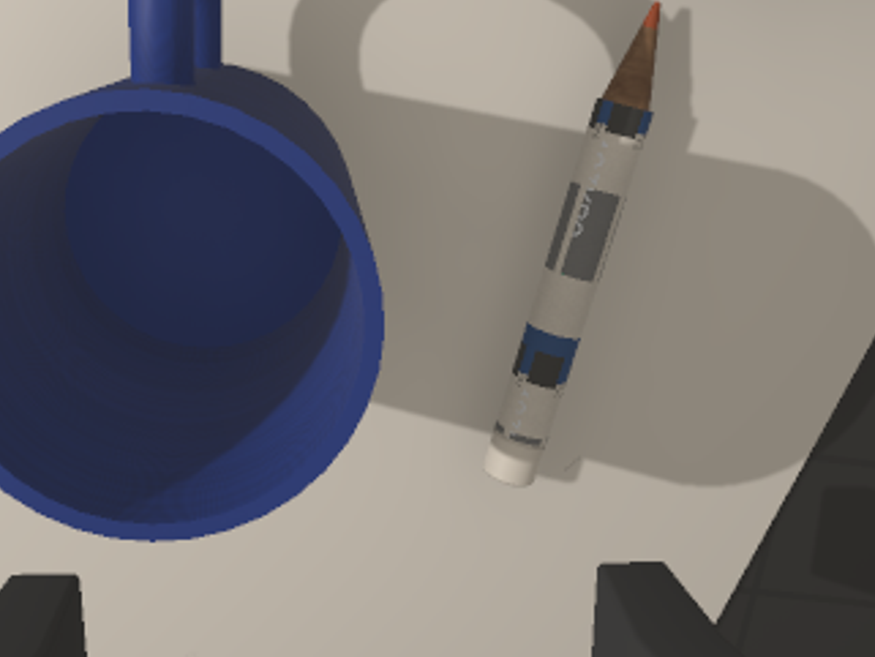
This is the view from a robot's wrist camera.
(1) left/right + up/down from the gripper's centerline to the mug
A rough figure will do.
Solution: 0.04 m to the left and 0.02 m up
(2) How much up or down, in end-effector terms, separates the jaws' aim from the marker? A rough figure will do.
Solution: 0.02 m up
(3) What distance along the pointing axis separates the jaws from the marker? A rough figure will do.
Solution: 0.11 m
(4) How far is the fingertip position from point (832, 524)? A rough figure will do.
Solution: 0.19 m
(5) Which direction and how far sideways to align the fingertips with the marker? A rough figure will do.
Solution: 0.05 m to the right
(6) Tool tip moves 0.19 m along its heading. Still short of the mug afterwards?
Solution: no
